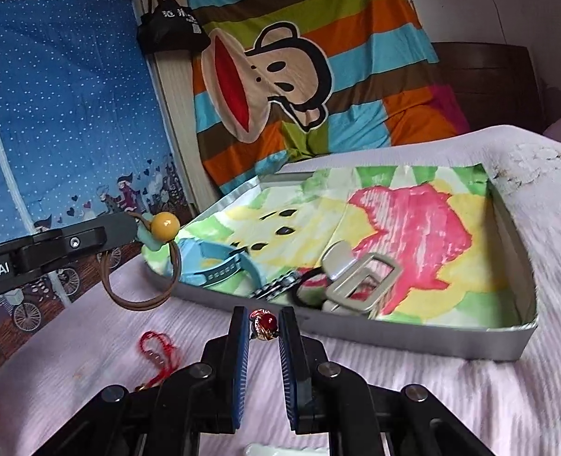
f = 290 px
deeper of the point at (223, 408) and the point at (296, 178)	point at (296, 178)
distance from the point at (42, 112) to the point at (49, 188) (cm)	25.9
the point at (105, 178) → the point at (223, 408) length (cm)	100.8
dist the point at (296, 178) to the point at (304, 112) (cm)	104.9
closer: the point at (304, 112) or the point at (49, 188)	point at (49, 188)
